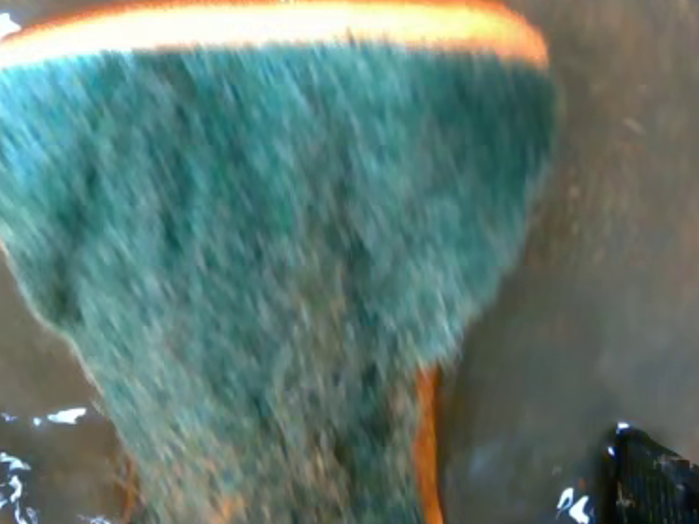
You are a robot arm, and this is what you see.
What's the as-the-crow-flies distance from the sponge at [245, 244] to the spot at pixel [609, 417]? ~6.4 centimetres
distance from camera to the spot at pixel [351, 462]? ~7.9 centimetres
Now find how far the spot at pixel [115, 129] is from the spot at pixel [106, 65]. ~0.7 centimetres
